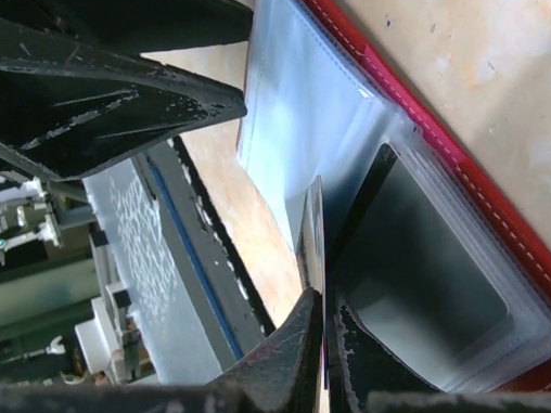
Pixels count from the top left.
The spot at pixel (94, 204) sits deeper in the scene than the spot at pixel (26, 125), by 27.0 inches.
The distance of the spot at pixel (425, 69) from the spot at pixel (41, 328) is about 225.9 inches.
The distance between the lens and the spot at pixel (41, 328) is 202.5 inches.
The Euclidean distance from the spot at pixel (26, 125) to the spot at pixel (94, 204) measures 28.5 inches.
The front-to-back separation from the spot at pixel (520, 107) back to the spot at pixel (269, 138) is 3.7 inches.
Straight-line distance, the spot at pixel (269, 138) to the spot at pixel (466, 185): 3.8 inches.
